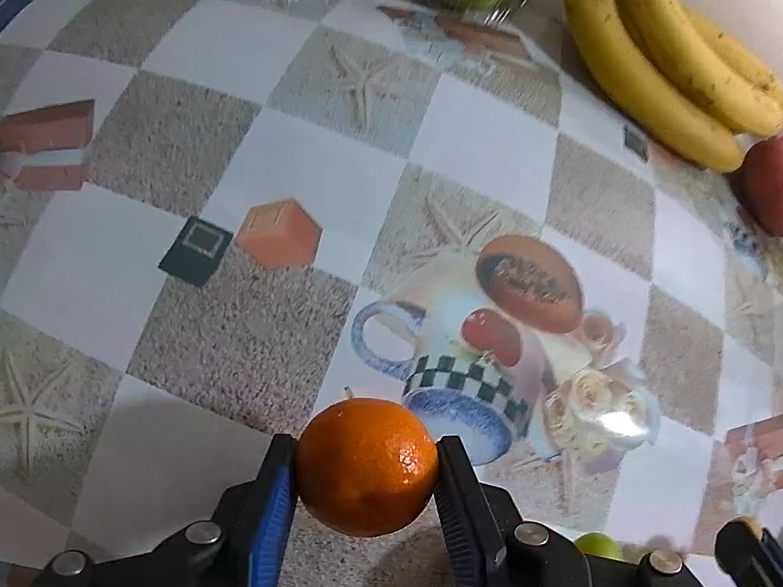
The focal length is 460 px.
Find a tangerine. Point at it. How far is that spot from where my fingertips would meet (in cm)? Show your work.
Where the fingertips would meet: pixel (359, 445), depth: about 13.1 cm
Tangerine: pixel (363, 455), depth: about 9.6 cm
Ahead = object depth - fingertip depth = 9.6 - 13.1 = -3.5 cm
Right of the fingertips: about 0.1 cm
Down from the fingertips: about -0.7 cm
Total distance = sqrt(ahead^2 + right^2 + down^2) = sqrt((-3.5)^2 + 0.1^2 + (-0.7)^2) = 3.6 cm
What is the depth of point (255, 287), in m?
0.159
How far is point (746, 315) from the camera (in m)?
0.205
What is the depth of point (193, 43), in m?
0.178
